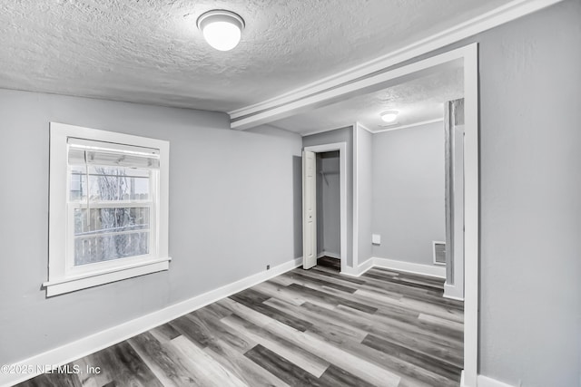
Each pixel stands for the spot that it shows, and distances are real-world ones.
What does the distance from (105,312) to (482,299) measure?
10.2ft

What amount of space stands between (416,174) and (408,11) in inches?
126

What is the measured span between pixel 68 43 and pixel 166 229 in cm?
182

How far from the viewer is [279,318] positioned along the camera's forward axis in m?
2.75

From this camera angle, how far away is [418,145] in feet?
13.5

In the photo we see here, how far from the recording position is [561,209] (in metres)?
1.37

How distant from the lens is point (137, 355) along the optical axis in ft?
7.01

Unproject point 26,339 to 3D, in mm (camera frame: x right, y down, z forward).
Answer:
(-2083, 1154, 1940)

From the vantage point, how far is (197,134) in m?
3.00

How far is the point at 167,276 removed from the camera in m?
2.75

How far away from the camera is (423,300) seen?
315 cm

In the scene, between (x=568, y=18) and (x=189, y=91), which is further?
(x=189, y=91)

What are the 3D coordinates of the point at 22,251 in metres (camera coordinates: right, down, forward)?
(-2.12, 0.46, 1.94)

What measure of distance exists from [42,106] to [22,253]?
1.19m

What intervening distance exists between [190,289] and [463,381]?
271cm

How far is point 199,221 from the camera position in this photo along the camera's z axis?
3051 mm

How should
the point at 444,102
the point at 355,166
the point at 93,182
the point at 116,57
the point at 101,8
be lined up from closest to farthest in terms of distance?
the point at 101,8 → the point at 116,57 → the point at 93,182 → the point at 444,102 → the point at 355,166

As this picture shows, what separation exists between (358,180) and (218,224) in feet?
7.52

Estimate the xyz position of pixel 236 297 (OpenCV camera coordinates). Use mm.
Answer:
(-720, 1392, 3275)

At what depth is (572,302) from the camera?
4.42 ft

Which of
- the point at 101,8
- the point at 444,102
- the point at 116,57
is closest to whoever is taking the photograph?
the point at 101,8

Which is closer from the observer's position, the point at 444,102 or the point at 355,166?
the point at 444,102

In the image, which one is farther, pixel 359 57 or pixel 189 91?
pixel 189 91
